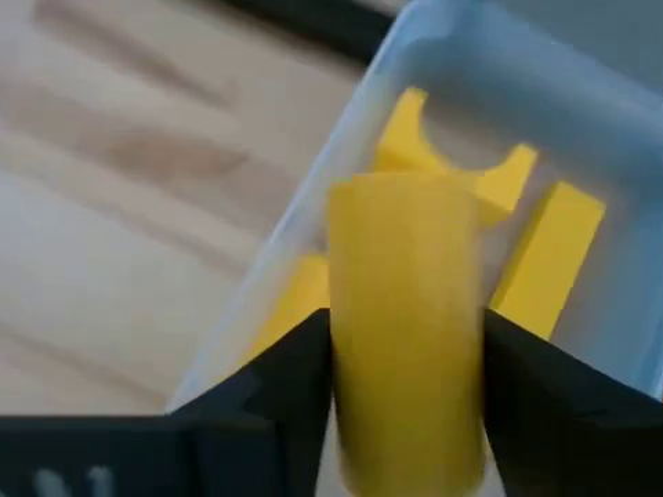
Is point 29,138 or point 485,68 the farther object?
point 29,138

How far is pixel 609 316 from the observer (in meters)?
0.176

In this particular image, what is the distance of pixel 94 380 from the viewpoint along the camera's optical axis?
18.6cm

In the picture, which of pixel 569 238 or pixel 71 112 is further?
pixel 71 112

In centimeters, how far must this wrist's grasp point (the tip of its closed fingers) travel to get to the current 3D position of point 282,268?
9.8

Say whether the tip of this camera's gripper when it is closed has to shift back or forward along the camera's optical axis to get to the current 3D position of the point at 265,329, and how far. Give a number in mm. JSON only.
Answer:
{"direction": "forward", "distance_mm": 67}

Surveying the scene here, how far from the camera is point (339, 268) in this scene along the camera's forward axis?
0.088 meters

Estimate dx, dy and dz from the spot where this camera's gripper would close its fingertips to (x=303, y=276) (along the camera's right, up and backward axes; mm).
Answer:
(-27, 9, -62)

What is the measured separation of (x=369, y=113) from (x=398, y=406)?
124 mm

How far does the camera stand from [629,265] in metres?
0.180

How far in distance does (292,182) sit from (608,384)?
0.162m

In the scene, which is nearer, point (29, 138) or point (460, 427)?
point (460, 427)

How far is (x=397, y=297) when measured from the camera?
0.081 metres

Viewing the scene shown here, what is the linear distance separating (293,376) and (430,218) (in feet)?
0.121

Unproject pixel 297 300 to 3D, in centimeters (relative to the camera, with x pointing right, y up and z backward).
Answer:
(-1.2, -1.9, -16.8)

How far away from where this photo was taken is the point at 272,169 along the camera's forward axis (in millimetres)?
207

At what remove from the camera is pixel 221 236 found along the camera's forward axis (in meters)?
0.200

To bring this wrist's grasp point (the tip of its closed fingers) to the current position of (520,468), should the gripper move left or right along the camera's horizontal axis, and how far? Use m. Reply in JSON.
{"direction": "right", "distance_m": 0.017}

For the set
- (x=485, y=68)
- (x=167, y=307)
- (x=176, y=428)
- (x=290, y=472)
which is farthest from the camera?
(x=167, y=307)

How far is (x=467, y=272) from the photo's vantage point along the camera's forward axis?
0.278ft

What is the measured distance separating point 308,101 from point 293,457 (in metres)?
0.176

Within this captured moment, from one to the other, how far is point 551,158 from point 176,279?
177 mm

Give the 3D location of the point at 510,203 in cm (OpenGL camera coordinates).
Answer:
(7.2, 1.8, -17.6)

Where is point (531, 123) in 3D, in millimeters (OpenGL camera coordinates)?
(86, 54, -188)

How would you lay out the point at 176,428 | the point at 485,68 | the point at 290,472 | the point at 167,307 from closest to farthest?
the point at 176,428, the point at 290,472, the point at 485,68, the point at 167,307

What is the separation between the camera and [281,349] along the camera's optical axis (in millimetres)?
80

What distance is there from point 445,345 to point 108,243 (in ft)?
0.545
